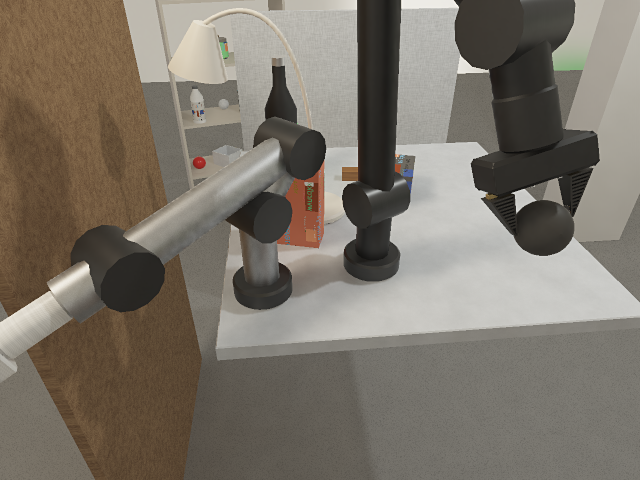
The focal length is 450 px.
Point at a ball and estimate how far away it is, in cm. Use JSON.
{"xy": [544, 228], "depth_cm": 50.6}
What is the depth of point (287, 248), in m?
0.910
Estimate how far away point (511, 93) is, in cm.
46.7
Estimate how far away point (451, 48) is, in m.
1.476
